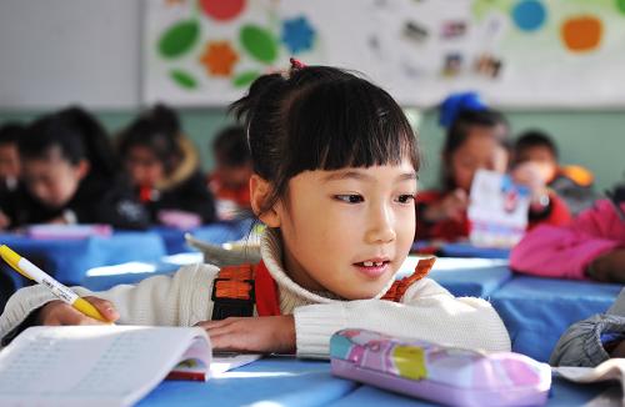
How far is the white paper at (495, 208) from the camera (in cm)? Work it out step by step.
Edges: (498, 172), (498, 248)
Physical size ≈ 12.1 cm
Size in the image = 248 − 172 = 76 px
Focal length ≈ 1790 px
Depth = focal length × physical size / size in the image = 1790 × 12.1 / 76 = 285.0 cm
